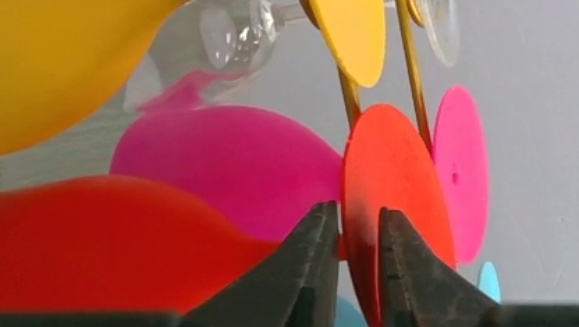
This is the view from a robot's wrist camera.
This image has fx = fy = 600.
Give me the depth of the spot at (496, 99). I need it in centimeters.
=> 64.5 cm.
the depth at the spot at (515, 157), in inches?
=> 25.5 in.
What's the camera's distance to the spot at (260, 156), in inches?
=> 10.2 in.
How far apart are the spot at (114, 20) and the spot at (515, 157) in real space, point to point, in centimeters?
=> 57.0 cm.
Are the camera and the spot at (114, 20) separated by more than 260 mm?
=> Nope.
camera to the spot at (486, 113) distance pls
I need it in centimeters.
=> 65.1 cm.
